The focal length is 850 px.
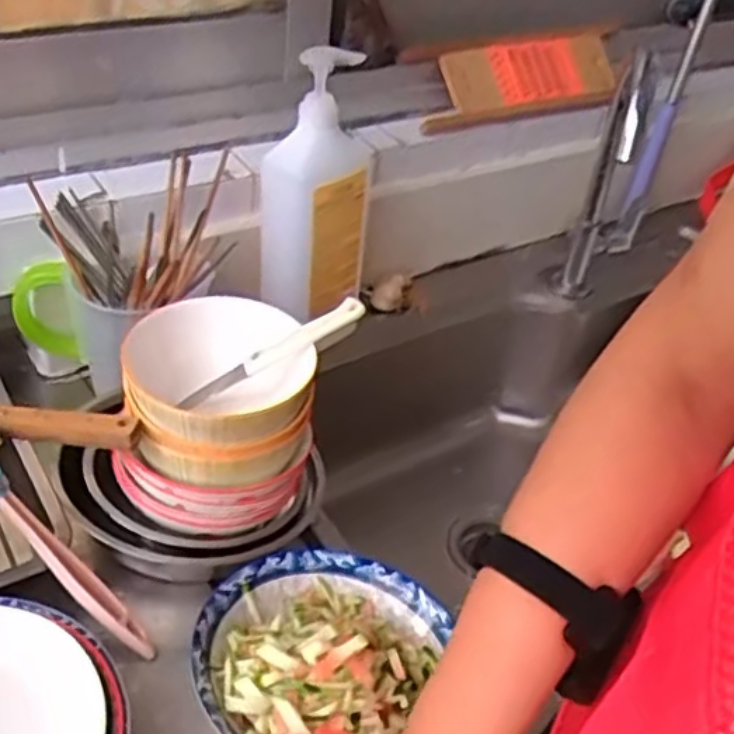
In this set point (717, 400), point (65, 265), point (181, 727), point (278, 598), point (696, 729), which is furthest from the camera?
point (65, 265)

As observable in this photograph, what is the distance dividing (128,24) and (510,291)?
21.08 inches

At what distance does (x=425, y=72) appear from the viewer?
1.015 m

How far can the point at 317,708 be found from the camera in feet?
1.718

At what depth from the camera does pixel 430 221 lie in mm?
1033

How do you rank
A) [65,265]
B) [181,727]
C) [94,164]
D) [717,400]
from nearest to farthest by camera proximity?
[717,400] < [181,727] < [65,265] < [94,164]

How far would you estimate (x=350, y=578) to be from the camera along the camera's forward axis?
2.155ft

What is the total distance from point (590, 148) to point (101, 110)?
2.024 feet

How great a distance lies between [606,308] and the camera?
111.9 centimetres

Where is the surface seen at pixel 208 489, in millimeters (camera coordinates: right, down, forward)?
(-120, 93, 628)

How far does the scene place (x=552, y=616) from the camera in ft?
1.381

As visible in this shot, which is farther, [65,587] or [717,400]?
[65,587]

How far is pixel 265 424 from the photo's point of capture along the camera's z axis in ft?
2.009

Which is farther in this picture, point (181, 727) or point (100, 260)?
point (100, 260)

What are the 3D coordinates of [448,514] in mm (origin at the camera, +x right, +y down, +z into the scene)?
(105, 193, 1099)

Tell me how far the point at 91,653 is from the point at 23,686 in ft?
0.165

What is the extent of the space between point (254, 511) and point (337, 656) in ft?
0.499

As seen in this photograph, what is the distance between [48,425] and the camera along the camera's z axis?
0.606m

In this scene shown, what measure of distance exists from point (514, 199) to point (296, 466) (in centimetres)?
56.8

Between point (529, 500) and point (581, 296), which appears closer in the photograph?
point (529, 500)

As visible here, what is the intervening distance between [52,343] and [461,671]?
54.5 cm

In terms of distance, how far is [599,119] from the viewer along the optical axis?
3.646 feet

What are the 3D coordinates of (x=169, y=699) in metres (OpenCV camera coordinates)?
(-0.145, 0.244, 0.591)
